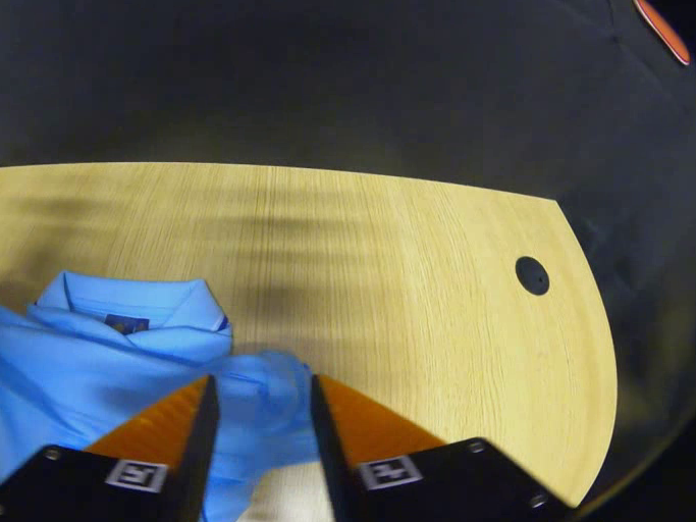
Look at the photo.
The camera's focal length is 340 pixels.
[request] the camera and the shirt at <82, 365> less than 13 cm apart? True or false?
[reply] False
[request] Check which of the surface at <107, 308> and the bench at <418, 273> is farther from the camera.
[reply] The bench at <418, 273>
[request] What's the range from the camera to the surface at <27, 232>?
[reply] 23.3 cm
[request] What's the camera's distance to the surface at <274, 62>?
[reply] 20.7 cm
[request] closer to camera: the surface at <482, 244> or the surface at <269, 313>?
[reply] The surface at <269, 313>
